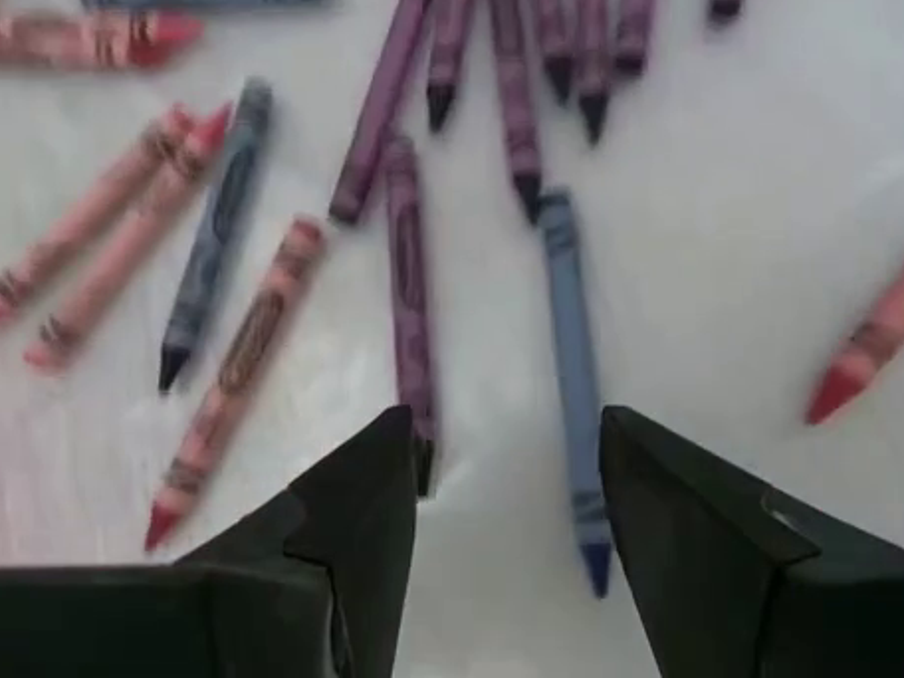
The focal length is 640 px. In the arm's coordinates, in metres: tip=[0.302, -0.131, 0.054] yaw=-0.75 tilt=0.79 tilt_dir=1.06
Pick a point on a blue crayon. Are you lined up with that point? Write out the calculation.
Blue crayon: pixel (197, 290)
Where the gripper would land, going straight down: (525, 468)
Gap right in the image ≈ -0.085 m
Gap up in the image ≈ 0.052 m
Image right, in the arm's axes = (cos(yaw), sin(yaw)) = (cos(-0.75), sin(-0.75)) = (0.732, -0.682)
Image up, in the arm's axes = (-sin(yaw), cos(yaw)) = (0.682, 0.732)
Move = gap right · image right + gap up · image up = -0.085 · (0.732, -0.682) + 0.052 · (0.682, 0.732) = (-0.027, 0.096) m
Goal = tip + move = (0.302, -0.131) + (-0.027, 0.096) = (0.275, -0.035) m
Distance to move = √((-0.027)² + 0.096²) = 0.100 m
Lined up (within 0.02 m)? 0.100 ≥ 0.02, so no
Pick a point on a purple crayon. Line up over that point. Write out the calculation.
Purple crayon: pixel (399, 46)
Where the gripper would land, going straight down: (525, 468)
Gap right in the image ≈ -0.027 m
Gap up in the image ≈ 0.111 m
Image right, in the arm's axes = (cos(yaw), sin(yaw)) = (cos(-0.75), sin(-0.75)) = (0.732, -0.682)
Image up, in the arm's axes = (-sin(yaw), cos(yaw)) = (0.682, 0.732)
Move = gap right · image right + gap up · image up = -0.027 · (0.732, -0.682) + 0.111 · (0.682, 0.732) = (0.056, 0.100) m
Goal = tip + move = (0.302, -0.131) + (0.056, 0.100) = (0.358, -0.031) m
Distance to move = √(0.056² + 0.100²) = 0.115 m
Lined up already (within 0.02 m)? 0.115 ≥ 0.02, so no
